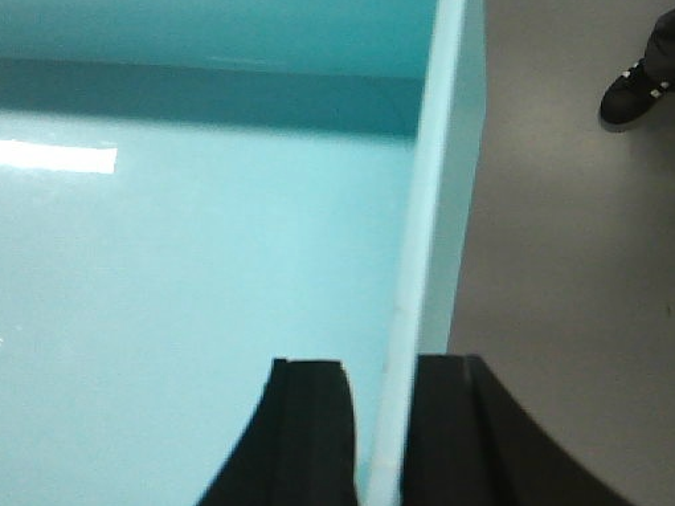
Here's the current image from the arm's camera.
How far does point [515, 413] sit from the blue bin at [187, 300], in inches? 5.4 in.
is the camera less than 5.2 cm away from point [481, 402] No.
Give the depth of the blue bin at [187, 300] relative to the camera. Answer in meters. 0.211 m.
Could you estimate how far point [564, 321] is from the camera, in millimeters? 1180 mm.
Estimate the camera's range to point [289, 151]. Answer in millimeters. 214 mm.
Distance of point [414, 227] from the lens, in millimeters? 118 mm.
